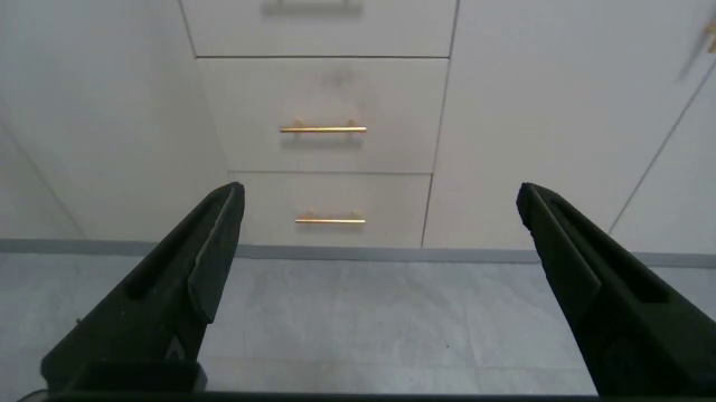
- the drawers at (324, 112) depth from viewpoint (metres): 0.669
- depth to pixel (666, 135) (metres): 0.689
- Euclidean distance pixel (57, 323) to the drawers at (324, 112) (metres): 0.768
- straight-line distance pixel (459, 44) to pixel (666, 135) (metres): 0.456
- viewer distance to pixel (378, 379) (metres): 0.682
